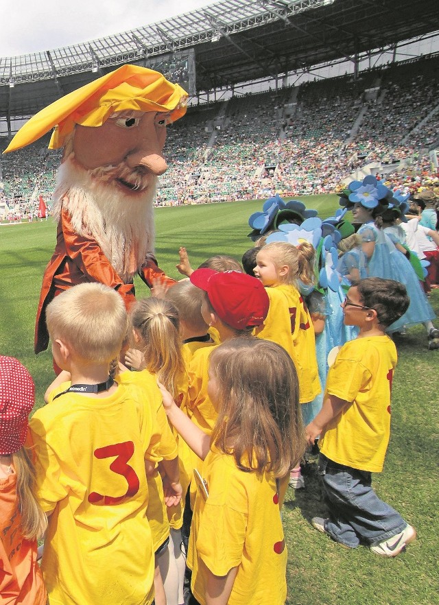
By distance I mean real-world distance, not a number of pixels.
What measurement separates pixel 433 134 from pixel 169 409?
32319 millimetres

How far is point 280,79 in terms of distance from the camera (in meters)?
39.3

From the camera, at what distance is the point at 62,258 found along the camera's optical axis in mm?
2535

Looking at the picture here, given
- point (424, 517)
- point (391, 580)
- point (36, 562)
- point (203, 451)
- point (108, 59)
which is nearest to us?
point (36, 562)

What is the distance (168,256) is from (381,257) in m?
6.18

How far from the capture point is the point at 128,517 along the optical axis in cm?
142

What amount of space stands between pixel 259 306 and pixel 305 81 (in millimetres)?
42148

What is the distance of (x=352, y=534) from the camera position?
2256 mm

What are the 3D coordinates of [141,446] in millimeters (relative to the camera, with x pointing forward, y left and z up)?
(1429, 242, -447)

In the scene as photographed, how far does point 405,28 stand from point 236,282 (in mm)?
36322

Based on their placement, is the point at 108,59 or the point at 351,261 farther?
the point at 108,59

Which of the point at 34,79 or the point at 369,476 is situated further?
the point at 34,79

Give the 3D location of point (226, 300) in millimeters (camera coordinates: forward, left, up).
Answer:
(1850, -29, 10)

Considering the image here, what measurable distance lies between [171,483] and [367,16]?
111 ft

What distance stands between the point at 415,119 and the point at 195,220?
21.1m

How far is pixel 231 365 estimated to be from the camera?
4.51 feet

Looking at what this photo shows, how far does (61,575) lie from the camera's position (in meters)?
1.33

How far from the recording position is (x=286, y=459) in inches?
53.9

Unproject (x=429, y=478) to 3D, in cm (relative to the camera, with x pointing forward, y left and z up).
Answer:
(269, -123, -103)

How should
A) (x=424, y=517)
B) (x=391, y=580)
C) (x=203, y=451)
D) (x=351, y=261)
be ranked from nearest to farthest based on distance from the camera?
(x=203, y=451), (x=391, y=580), (x=424, y=517), (x=351, y=261)

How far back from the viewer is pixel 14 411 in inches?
41.7

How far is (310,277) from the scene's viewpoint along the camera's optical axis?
9.18ft
